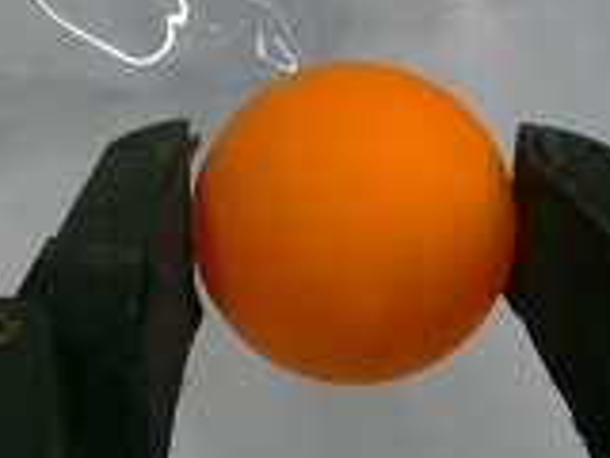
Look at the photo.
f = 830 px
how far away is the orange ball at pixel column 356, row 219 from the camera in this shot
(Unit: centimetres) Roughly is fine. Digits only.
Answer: 8
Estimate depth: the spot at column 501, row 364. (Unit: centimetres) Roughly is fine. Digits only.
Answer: 26
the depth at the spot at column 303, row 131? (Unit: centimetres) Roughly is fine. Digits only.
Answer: 8
